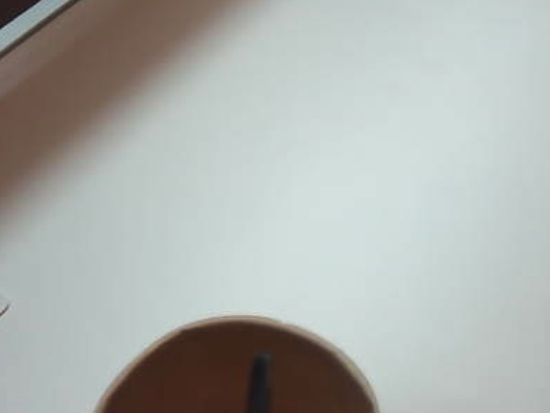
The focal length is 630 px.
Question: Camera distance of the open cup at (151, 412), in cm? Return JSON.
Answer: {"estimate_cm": 18}

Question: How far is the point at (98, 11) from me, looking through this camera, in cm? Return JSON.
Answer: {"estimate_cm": 43}

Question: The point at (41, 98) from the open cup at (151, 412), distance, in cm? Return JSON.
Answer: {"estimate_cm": 26}

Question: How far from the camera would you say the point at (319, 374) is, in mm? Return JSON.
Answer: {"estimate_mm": 185}

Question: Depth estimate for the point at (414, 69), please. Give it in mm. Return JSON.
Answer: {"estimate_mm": 357}

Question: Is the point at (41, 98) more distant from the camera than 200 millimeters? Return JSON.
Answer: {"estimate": true}

